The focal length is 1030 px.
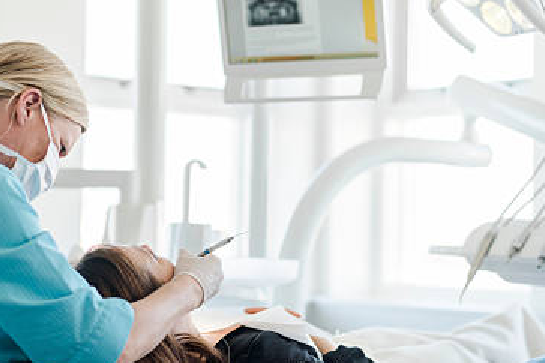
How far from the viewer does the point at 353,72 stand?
2584 millimetres

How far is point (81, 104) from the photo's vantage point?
171cm

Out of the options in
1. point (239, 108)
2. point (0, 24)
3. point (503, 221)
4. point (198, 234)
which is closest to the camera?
point (503, 221)

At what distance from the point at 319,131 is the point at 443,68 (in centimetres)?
54

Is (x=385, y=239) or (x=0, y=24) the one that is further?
(x=385, y=239)

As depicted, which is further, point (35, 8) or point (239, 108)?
point (239, 108)

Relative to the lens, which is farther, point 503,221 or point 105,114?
point 105,114

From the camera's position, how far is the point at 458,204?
3.93 metres

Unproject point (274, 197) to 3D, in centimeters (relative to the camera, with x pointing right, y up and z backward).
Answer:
(1, -6, -406)

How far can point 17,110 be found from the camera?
1.60 m

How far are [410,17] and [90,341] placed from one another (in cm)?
296

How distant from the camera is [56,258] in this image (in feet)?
4.61

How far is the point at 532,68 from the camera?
11.9ft

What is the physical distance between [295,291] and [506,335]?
672 mm

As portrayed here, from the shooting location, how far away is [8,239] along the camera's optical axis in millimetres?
1381

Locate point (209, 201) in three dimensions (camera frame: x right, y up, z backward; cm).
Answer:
(-24, -8, -400)

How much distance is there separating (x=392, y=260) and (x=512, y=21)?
2.16 m

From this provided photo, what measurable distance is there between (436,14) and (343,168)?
74 cm

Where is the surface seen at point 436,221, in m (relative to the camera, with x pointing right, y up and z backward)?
(0.63, -0.15, -4.02)

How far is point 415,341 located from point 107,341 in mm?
1167

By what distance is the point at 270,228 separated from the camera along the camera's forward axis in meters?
4.05

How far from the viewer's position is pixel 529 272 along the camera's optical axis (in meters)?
2.03

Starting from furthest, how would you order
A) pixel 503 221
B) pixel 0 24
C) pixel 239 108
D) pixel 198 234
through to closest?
1. pixel 239 108
2. pixel 0 24
3. pixel 198 234
4. pixel 503 221
